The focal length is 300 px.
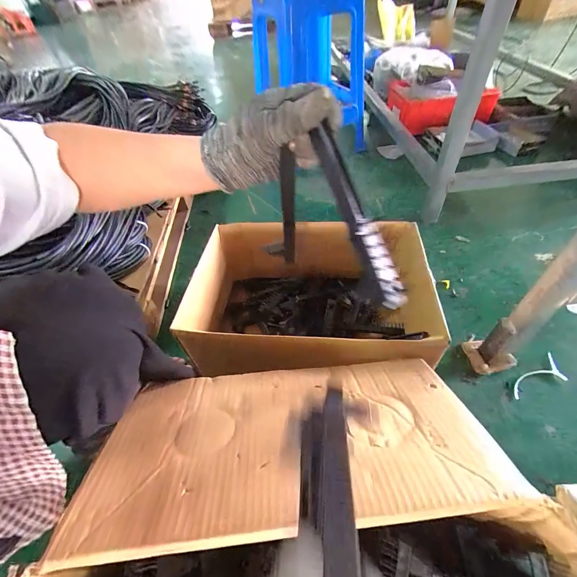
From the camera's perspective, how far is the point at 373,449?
336mm

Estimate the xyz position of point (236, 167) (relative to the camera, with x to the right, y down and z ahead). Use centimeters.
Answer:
(-4.6, -10.6, 26.4)

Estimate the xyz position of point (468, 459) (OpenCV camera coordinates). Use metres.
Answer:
(0.189, 0.178, 0.313)

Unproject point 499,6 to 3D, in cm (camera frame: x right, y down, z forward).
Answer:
(37.4, -50.1, 53.2)

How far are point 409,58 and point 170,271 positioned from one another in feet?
3.882

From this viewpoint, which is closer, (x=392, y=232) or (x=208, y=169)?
(x=208, y=169)

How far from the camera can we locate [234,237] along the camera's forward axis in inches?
27.68

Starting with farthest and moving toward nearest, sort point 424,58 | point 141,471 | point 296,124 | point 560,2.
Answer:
point 560,2
point 424,58
point 141,471
point 296,124

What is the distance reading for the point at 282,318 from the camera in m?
0.665

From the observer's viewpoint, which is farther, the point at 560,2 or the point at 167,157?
the point at 560,2

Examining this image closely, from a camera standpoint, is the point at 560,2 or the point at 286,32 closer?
the point at 286,32

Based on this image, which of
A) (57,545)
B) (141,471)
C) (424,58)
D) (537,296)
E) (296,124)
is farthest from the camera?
(424,58)

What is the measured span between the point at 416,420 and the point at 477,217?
73.4 centimetres

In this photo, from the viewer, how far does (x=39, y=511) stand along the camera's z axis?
30.7 cm

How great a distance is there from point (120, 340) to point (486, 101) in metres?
1.434

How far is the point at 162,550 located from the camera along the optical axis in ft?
0.867

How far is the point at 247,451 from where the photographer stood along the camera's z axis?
33.9cm

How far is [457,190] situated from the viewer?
0.839 metres

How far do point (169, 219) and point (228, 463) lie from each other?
724mm

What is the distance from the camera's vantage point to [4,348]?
23.3cm

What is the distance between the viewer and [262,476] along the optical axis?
1.022 ft

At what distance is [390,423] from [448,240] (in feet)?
2.184

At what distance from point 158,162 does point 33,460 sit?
11.99 inches
